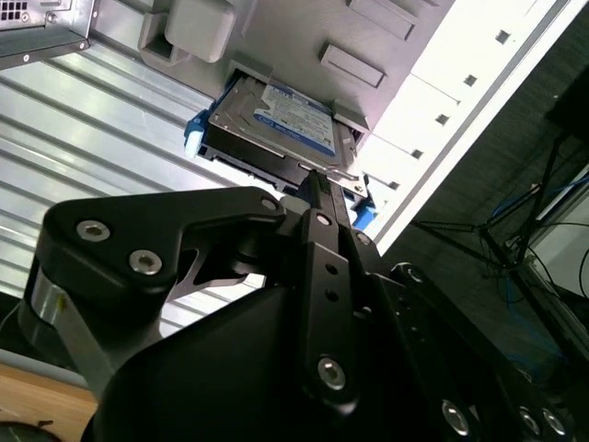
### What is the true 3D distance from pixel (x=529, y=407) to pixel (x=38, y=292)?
111 mm

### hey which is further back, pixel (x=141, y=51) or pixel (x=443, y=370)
pixel (x=141, y=51)

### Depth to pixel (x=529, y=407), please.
81 mm

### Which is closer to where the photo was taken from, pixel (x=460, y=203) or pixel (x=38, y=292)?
pixel (x=38, y=292)

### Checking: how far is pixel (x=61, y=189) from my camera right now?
398 mm

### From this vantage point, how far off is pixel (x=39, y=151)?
376 mm

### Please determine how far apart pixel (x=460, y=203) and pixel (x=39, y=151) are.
1259 mm

